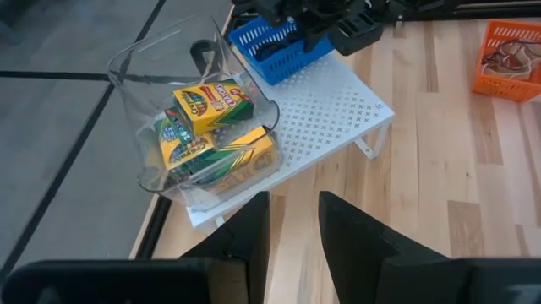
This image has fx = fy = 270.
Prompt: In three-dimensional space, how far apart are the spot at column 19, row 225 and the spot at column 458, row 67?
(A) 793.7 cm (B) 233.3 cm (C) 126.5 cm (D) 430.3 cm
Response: (B) 233.3 cm

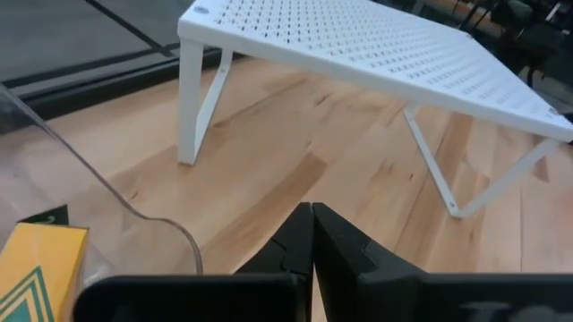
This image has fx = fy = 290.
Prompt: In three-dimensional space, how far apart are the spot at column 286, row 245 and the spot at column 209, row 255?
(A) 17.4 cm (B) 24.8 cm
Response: (A) 17.4 cm

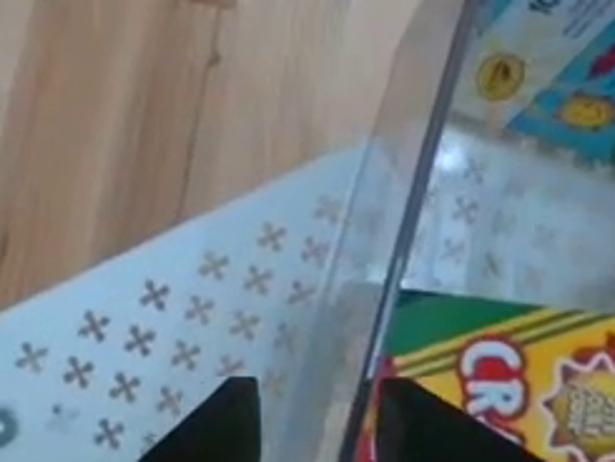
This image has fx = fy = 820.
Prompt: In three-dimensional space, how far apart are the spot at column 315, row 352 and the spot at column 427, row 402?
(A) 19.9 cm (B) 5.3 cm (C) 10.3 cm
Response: (C) 10.3 cm

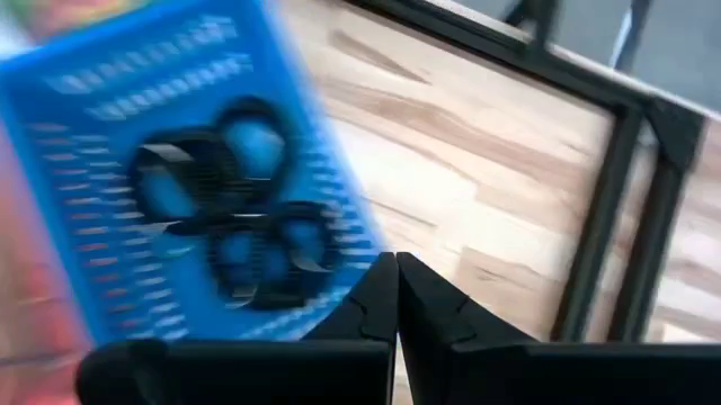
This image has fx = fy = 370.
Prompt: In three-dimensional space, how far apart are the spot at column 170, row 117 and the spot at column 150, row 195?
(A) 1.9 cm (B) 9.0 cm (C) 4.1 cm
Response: (C) 4.1 cm

